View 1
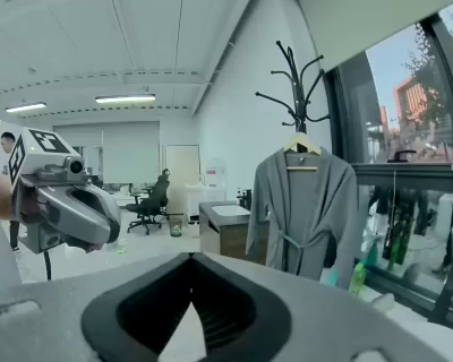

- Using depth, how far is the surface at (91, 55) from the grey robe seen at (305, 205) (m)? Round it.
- 3.3 m
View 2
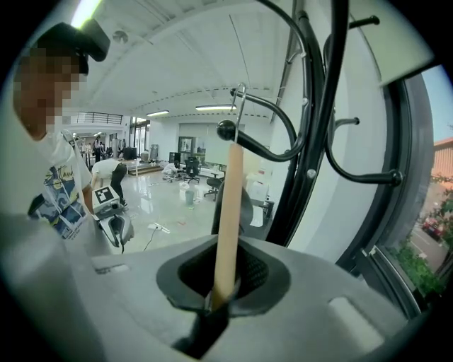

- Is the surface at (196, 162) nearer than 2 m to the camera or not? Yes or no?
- No
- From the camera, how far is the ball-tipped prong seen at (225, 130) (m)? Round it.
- 0.1 m
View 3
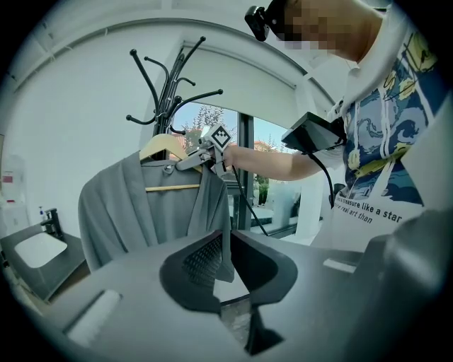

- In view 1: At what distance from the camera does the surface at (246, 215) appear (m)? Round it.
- 1.4 m
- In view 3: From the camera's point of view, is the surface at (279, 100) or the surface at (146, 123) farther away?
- The surface at (279, 100)
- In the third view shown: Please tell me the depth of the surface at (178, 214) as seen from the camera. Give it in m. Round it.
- 0.3 m
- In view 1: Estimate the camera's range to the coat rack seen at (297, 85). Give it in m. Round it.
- 0.7 m
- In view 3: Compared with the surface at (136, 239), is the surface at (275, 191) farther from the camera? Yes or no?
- Yes
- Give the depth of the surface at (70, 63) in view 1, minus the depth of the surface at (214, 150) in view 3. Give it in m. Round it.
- 1.4 m
